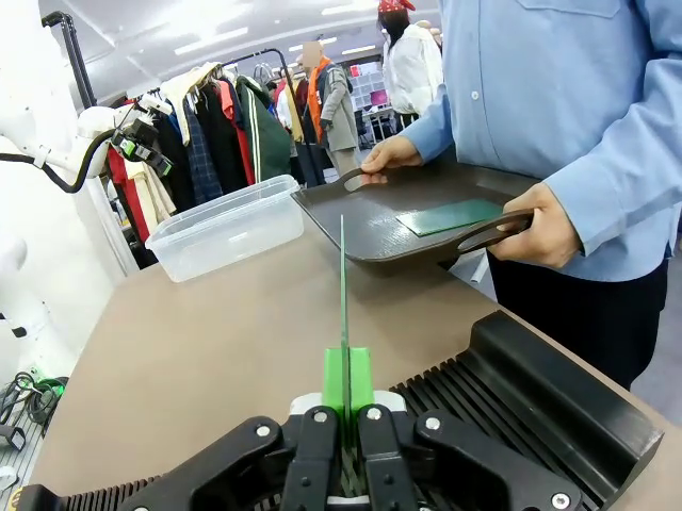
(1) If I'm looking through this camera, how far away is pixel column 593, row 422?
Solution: 187 mm
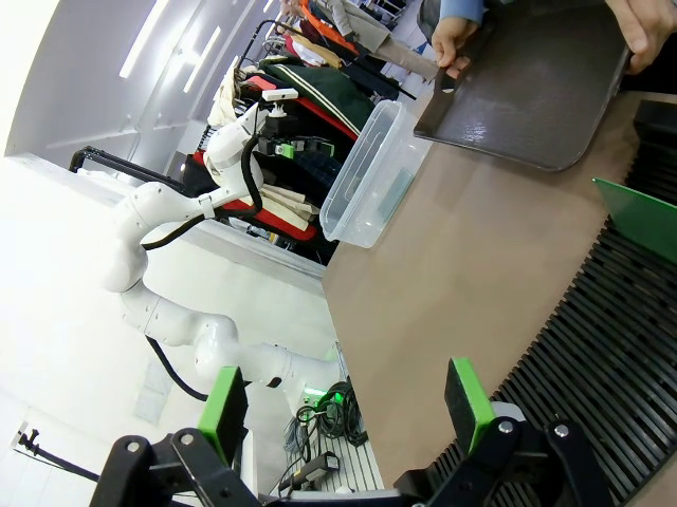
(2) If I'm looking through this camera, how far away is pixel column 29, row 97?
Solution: 1475 mm
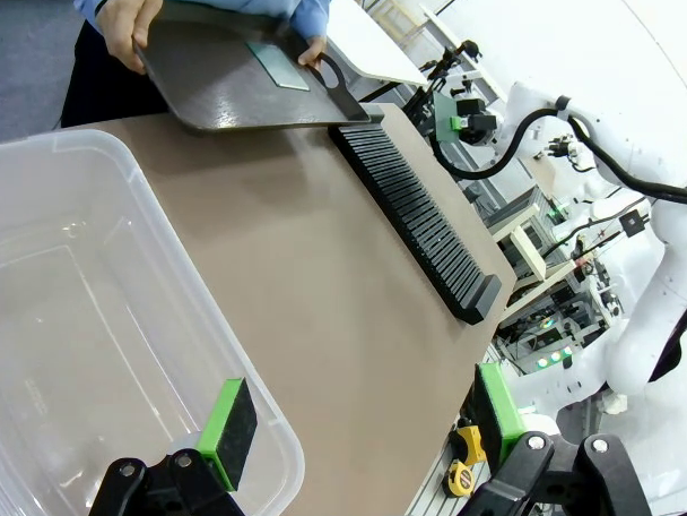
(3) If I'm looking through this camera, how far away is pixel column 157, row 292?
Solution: 319 mm
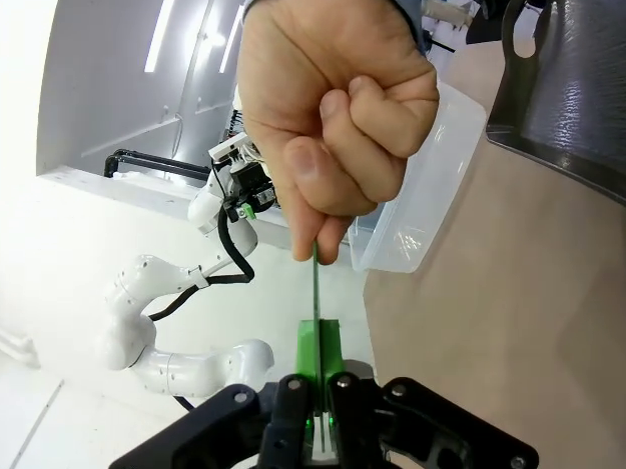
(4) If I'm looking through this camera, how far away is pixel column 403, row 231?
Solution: 523 mm
